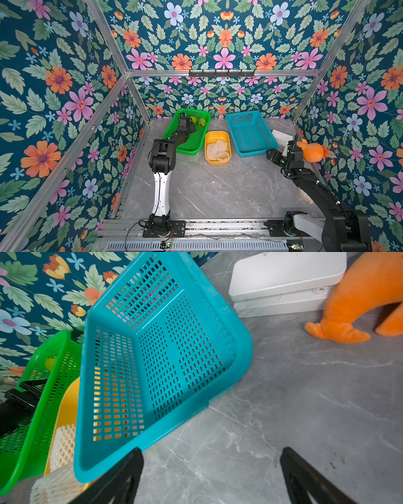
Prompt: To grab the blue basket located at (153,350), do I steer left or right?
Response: Left, as far as I can tell.

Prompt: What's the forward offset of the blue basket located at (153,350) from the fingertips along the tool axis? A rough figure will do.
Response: Still 0.27 metres.

